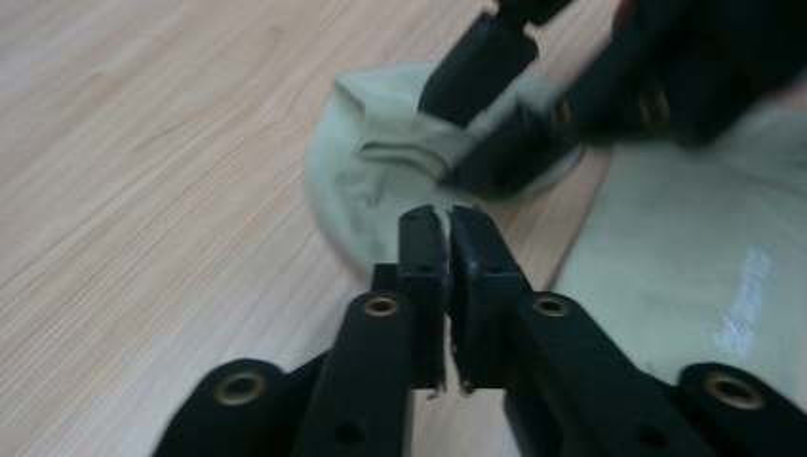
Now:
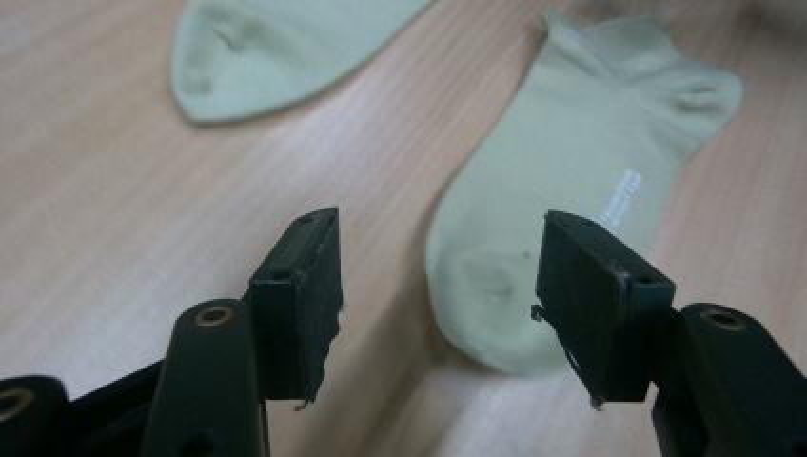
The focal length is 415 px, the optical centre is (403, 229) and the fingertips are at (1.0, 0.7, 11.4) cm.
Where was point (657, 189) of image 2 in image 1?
[791, 270]
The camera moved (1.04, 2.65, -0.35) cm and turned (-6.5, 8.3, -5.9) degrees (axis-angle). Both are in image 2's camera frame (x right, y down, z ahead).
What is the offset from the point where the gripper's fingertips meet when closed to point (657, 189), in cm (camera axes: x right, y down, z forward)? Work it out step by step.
Same point in image 1: (791, 270)
Lens distortion: small
Corrected for the turn = (791, 270) rotated by (6.5, -8.3, 5.9) degrees = (685, 253)
Disparity in y = 253 - 189 = 64 px
Pixels from centre = 253 - 229 = 24 px
Depth = (focal length * move down - pixels from centre * move ahead) / disparity = (415 * 2.65 - 24 * (-0.35)) / 64 = (1099.75 - (-8.4)) / 64 = 1108.15 / 64 = 17.3 cm
Right of the camera = (x - centre x) * depth / focal length = (657 - 403) * 17.3 / 415 = 10.6 cm
Down from the camera = (y - centre y) * depth / focal length = (189 - 229) * 17.3 / 415 = -1.7 cm
Offset = (right, down, depth) - fingertips = (10.6, -1.7, 17.3) - (1.0, 0.7, 11.4) = (9.6, -2.4, 5.9) cm
If I closed now, would that point be between the fingertips? no
